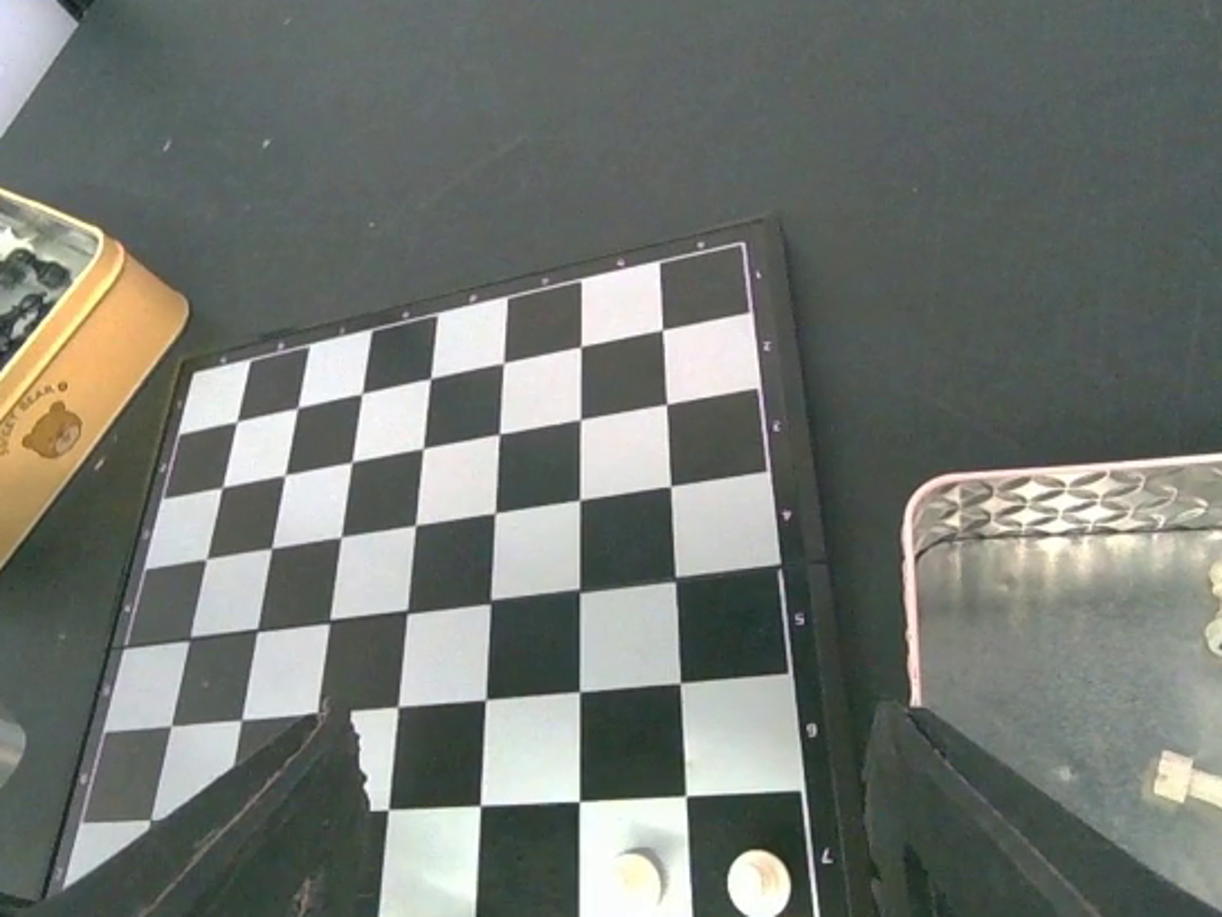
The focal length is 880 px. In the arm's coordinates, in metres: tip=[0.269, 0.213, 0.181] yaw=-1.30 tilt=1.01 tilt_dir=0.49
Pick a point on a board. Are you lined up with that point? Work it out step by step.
Board: at (499, 520)
Where the gripper would land, going straight down: (806, 874)
Gap right in the image ≈ -0.092 m
Gap up in the image ≈ 0.113 m
Image right, in the arm's axes = (cos(yaw), sin(yaw)) = (cos(-1.30), sin(-1.30)) = (0.267, -0.964)
Image up, in the arm's axes = (-sin(yaw), cos(yaw)) = (0.964, 0.267)
Move = gap right × image right + gap up × image up = -0.092 × (0.267, -0.964) + 0.113 × (0.964, 0.267) = (0.084, 0.119) m
New position = tip + move = (0.269, 0.213) + (0.084, 0.119) = (0.353, 0.332) m
Distance to move = √(0.084² + 0.119²) = 0.146 m
Lined up (within 0.02 m)? 0.146 ≥ 0.02, so no
